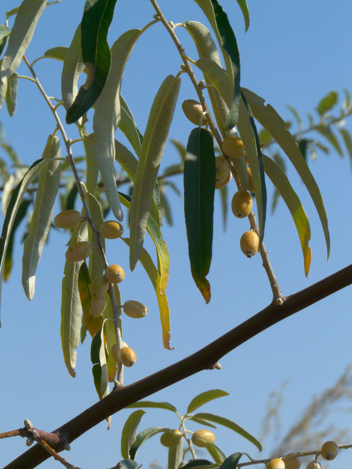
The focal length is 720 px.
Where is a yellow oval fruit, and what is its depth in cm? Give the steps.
Position in the image: (222, 172)
Endpoints: (221, 156), (222, 186)
Apparent span = sqrt((222 - 221)^2 + (186 - 156)^2) = 30 px
True span: about 1.1 cm
Depth = focal length * true span / apparent span = 720 * 1.1 / 30 = 26.4 cm
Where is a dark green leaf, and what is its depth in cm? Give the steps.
Position in the image: (200, 204)
Endpoints: (199, 128), (206, 301)
Apparent span = sqrt((206 - 199)^2 + (301 - 128)^2) = 173 px
True span: about 6.1 cm
Depth = focal length * true span / apparent span = 720 * 6.1 / 173 = 25.4 cm
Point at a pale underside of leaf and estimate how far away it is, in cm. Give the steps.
Position in the image: (290, 151)
Endpoints: (245, 88), (328, 260)
Apparent span = sqrt((328 - 245)^2 + (260 - 88)^2) = 191 px
True span: about 7.3 cm
Depth = focal length * true span / apparent span = 720 * 7.3 / 191 = 27.5 cm
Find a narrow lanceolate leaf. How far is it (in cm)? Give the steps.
Position in the image: (151, 162)
Endpoints: (131, 269), (170, 75)
Apparent span = sqrt((170 - 131)^2 + (269 - 75)^2) = 198 px
True span: about 7.5 cm
Depth = focal length * true span / apparent span = 720 * 7.5 / 198 = 27.3 cm
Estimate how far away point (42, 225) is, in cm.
32.2
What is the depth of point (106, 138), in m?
0.262
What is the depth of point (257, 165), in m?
0.245
